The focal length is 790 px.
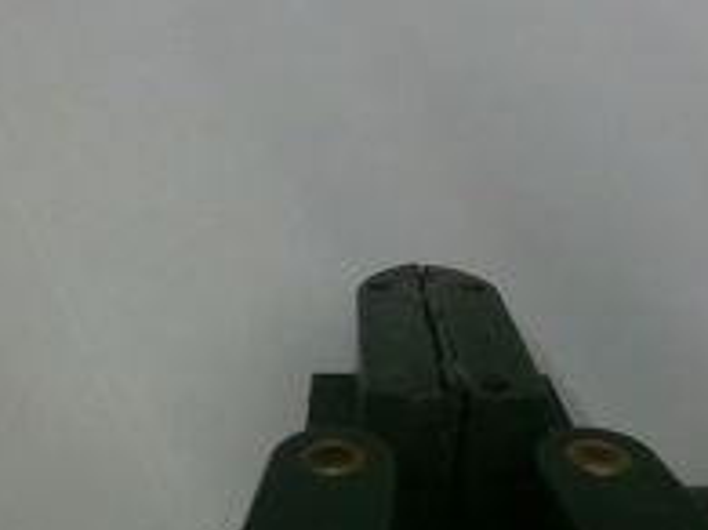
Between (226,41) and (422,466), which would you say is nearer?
(422,466)

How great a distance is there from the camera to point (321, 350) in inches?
4.56

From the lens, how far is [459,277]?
0.106 metres

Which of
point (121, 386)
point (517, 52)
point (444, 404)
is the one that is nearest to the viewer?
point (444, 404)

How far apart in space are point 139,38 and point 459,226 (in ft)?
0.210

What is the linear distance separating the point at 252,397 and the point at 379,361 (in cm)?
3.8

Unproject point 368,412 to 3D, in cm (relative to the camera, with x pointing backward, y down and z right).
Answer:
(-7.7, 1.4, 0.1)

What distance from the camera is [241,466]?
4.36 inches

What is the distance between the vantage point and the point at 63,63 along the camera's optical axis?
135mm

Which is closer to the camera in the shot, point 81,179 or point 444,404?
point 444,404

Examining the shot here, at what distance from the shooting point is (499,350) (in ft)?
0.265

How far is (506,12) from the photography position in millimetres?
138

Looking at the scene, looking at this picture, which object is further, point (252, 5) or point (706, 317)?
point (252, 5)

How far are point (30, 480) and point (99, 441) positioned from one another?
0.035 ft

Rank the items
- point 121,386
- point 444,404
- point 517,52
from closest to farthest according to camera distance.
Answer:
point 444,404, point 121,386, point 517,52

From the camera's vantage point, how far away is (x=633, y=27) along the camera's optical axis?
13.7 cm

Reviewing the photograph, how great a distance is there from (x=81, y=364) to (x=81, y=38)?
5.8cm

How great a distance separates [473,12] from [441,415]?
0.086 m

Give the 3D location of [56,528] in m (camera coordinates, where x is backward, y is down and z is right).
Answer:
(-0.108, 0.036, -0.041)

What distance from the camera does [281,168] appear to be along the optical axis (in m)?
0.127

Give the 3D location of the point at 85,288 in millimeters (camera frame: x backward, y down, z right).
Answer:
(-120, 4, -41)

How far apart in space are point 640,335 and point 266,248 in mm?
58

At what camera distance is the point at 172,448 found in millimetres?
112
